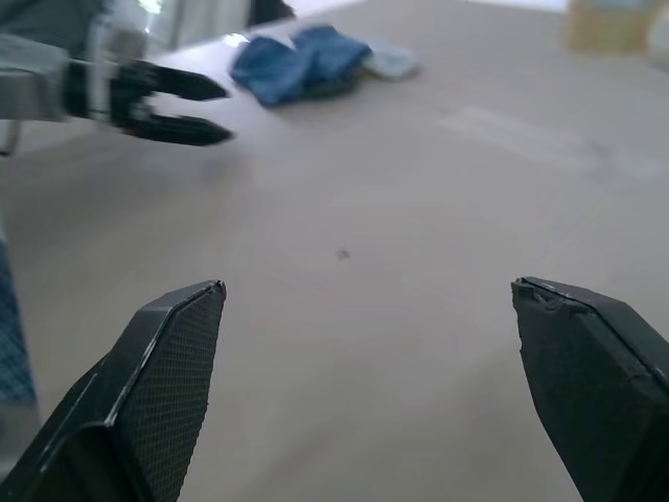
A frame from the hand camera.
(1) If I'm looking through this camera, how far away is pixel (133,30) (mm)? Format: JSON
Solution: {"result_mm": 341}
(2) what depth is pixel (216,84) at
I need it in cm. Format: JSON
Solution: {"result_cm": 39.4}
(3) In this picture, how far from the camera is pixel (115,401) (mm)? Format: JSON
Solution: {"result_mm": 58}
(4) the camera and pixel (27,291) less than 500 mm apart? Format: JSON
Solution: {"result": true}
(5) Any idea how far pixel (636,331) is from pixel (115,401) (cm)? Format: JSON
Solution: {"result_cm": 8.1}
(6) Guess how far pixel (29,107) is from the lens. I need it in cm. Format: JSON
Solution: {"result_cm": 31.1}
